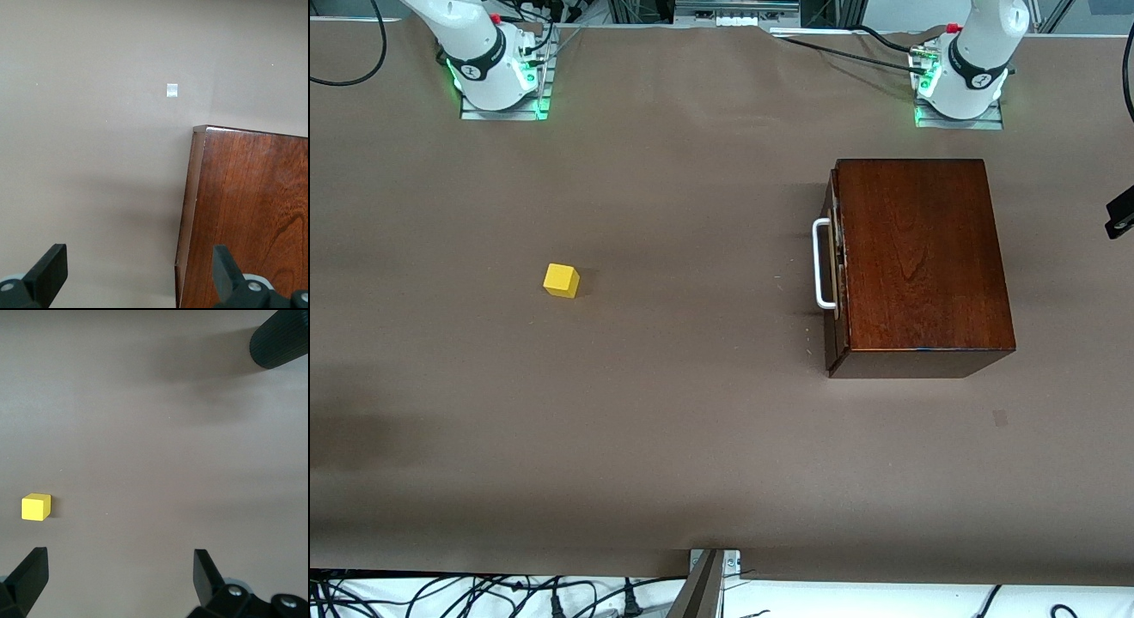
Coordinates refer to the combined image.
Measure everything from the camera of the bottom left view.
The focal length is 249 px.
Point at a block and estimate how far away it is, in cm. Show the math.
Position in the image: (36, 506)
Edges: (21, 506), (50, 507)
Size in pixels = √((50 − 21)² + (507 − 506)²) = 29 px
Real size ≈ 6.5 cm
Depth = focal length × real size ÷ size in pixels = 249 × 6.5 ÷ 29 = 55.8 cm
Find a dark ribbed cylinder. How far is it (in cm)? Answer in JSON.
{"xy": [292, 339], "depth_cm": 39.7}
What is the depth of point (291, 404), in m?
0.562
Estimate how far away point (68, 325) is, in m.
0.545
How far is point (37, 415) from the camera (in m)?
0.576
